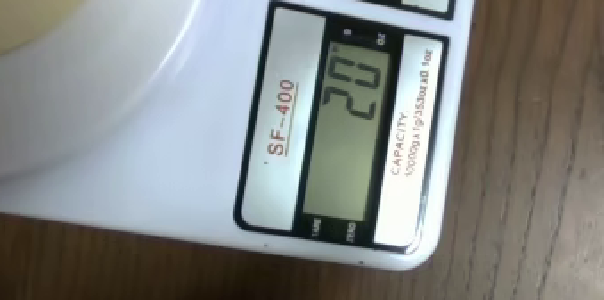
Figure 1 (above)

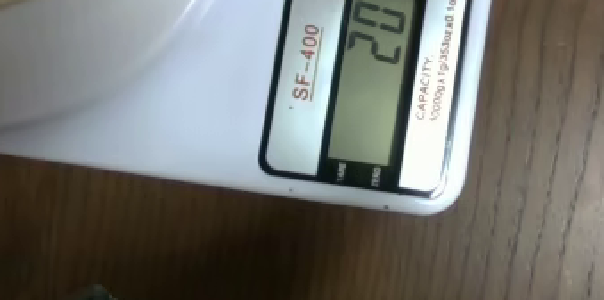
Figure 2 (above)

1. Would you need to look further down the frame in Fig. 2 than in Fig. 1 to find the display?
no
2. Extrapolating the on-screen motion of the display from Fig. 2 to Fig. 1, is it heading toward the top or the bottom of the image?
the bottom
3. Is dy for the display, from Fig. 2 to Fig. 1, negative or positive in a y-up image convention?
negative
